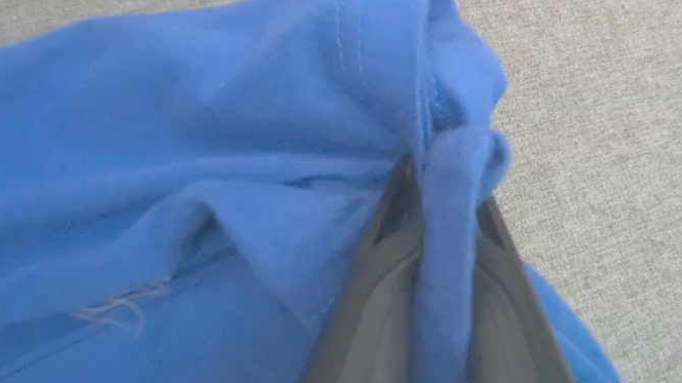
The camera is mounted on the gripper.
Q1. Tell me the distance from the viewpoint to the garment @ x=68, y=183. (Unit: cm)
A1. 14.5

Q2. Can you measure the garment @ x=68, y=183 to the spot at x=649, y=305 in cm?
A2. 17.8

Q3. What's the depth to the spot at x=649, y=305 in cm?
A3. 15.8

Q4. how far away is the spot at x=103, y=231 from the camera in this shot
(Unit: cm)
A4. 14.9

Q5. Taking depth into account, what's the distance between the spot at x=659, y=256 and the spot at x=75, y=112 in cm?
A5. 18.6

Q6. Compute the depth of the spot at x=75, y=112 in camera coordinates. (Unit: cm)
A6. 15.0

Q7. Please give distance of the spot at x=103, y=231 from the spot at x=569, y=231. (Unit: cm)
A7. 13.8

